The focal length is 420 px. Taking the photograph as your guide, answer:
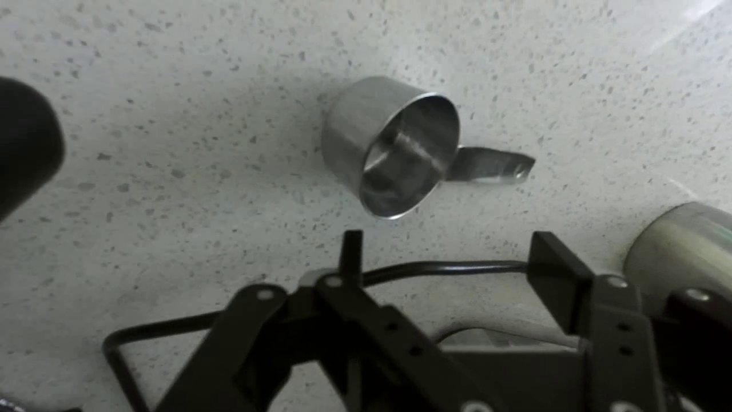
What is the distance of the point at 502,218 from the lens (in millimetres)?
248

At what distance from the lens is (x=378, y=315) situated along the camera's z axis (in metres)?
0.098

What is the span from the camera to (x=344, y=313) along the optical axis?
103 millimetres

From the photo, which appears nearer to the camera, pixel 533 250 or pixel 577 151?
pixel 533 250

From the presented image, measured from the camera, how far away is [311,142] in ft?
0.627

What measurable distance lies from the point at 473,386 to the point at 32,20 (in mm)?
177

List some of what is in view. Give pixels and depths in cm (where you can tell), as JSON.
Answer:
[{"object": "pale kitchen counter", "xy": [188, 102], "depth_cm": 16.9}, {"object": "black cable", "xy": [445, 266]}, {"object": "silver measuring spoon", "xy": [350, 133], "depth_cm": 16.9}]

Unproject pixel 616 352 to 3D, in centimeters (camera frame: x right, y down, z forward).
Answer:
(5.0, 2.9, 8.5)

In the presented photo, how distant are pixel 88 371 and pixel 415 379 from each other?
0.712 feet

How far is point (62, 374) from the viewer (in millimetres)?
215

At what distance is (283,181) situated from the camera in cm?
19.7

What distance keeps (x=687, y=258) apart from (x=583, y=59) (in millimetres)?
159

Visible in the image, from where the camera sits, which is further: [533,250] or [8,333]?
[8,333]

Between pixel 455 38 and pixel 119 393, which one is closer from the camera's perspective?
pixel 455 38

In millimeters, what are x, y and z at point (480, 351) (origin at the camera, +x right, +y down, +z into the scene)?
(25, 33, 96)

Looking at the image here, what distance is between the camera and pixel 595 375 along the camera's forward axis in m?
0.077

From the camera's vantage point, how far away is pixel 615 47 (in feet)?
0.686

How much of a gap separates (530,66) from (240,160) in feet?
0.471
